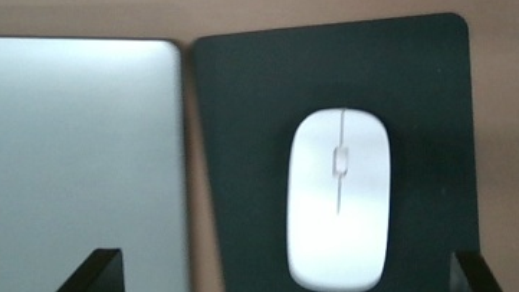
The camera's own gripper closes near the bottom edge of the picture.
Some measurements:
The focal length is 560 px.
- Which way should the end effector shift to line up with the white mouse at (341, 153), left or right?
- For the white mouse at (341, 153), it's right.
- Q: lateral offset of the laptop at (16, 156) from the end effector's fingertips. (Unit: meters)
- About 0.175 m to the left.
- vertical offset of the white mouse at (341, 153) from the tool axis in the tool frame, in meters?
- 0.001 m up in the tool frame.
